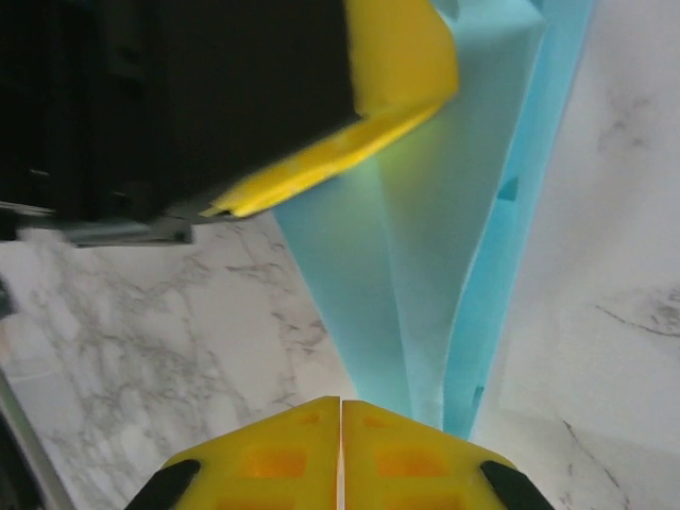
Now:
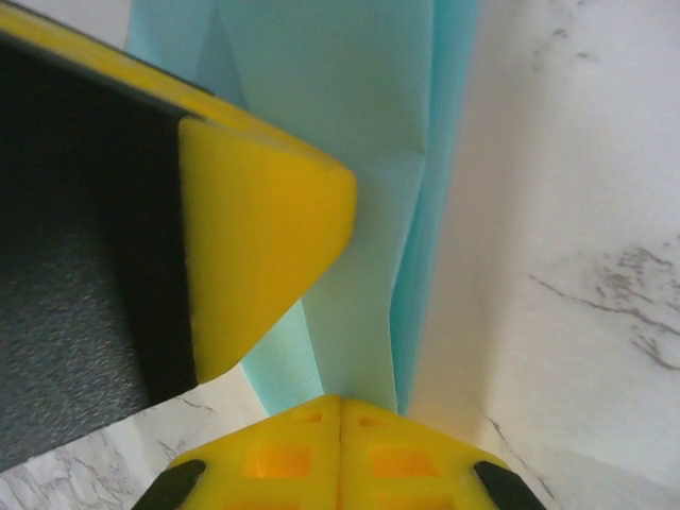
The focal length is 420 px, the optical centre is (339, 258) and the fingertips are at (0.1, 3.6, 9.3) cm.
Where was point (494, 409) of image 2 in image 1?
[567, 412]
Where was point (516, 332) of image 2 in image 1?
[585, 349]
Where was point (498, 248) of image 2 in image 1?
[570, 283]
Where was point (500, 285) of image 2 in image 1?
[572, 312]
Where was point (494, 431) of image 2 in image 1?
[566, 431]
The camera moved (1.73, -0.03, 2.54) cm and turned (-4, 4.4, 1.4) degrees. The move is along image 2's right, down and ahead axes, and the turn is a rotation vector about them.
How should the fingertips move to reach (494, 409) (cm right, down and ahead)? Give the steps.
Same point in image 1: (567, 412)
Lens distortion: small
Corrected for the turn = (567, 412) rotated by (4, -4.4, -1.4) degrees = (526, 370)
Parallax in y = 370 - 409 = -39 px
Pixels from centre = 370 - 258 = 112 px
Depth = (focal length × move down - pixels from centre × move ahead) / parallax = (420 × (-0.03) - 112 × 2.54) / (-39) = (-12.6 - 284.48) / (-39) = -297.08 / (-39) = 7.6 cm
Right of the camera = (x - centre x) × depth / focal length = (494 - 339) × 7.6 / 420 = 2.8 cm
Down from the camera = (y - centre y) × depth / focal length = (409 - 258) × 7.6 / 420 = 2.7 cm
From the fingertips = (right, down, depth) - fingertips = (2.8, 2.7, 7.6) - (0.1, 3.6, 9.3) = (2.7, -0.9, -1.7) cm
Is that point where the fingertips would close? maybe
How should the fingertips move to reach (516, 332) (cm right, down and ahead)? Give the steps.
Same point in image 1: (585, 349)
Lens distortion: small
Corrected for the turn = (585, 349) rotated by (4, -4.4, -1.4) degrees = (543, 310)
Parallax in x = 543 - 516 = 27 px
Pixels from centre = 543 - 339 = 204 px
Depth = (focal length × move right - pixels from centre × move ahead) / parallax = (420 × 1.73 - 204 × 2.54) / 27 = (726.6 - 518.16) / 27 = 208.44 / 27 = 7.7 cm
Right of the camera = (x - centre x) × depth / focal length = (516 - 339) × 7.7 / 420 = 3.2 cm
Down from the camera = (y - centre y) × depth / focal length = (332 - 258) × 7.7 / 420 = 1.4 cm
From the fingertips = (right, down, depth) - fingertips = (3.2, 1.4, 7.7) - (0.1, 3.6, 9.3) = (3.1, -2.2, -1.6) cm
Is that point where the fingertips would close? no
